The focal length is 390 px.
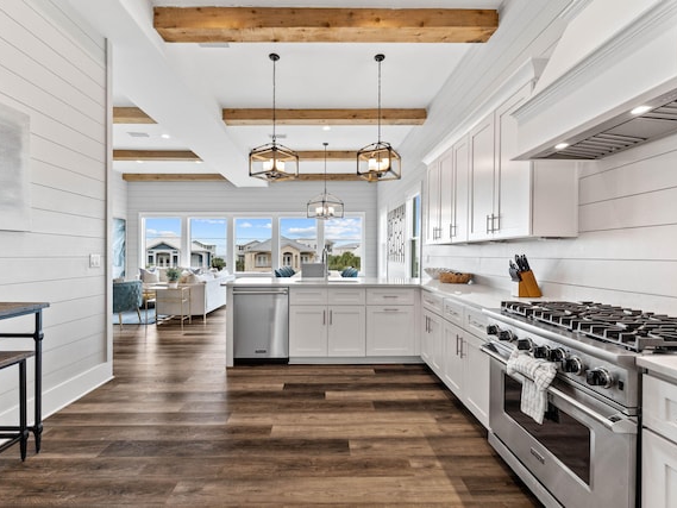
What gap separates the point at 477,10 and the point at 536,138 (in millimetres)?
2046

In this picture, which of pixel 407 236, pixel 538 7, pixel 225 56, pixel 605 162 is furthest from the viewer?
pixel 407 236

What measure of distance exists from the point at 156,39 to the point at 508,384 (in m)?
3.83

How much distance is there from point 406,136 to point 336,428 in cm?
532

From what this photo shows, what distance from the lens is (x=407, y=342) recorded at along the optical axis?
4.17 metres

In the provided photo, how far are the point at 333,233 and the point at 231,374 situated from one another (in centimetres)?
663

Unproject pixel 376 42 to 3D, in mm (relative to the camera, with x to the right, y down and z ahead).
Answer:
(332, -1865, 3446)

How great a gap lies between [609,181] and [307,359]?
10.2ft

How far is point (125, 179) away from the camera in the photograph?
9379 mm

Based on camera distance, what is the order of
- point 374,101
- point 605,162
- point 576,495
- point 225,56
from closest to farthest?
1. point 576,495
2. point 605,162
3. point 225,56
4. point 374,101

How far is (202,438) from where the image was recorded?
2.53m

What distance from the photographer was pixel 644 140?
1873 mm

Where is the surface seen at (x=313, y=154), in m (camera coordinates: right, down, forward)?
(-0.49, -1.95, 7.60)

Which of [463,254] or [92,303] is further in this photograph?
[463,254]

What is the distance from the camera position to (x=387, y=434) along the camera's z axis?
2.60m

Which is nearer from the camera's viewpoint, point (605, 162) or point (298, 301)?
point (605, 162)

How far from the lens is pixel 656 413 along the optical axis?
122 cm

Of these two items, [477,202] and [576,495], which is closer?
[576,495]

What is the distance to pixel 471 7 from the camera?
11.0ft

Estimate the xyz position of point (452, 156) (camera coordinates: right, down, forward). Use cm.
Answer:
(110, -94, 379)

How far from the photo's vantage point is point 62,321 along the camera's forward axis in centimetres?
293

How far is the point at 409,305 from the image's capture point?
4.17m

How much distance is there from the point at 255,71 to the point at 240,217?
579 cm
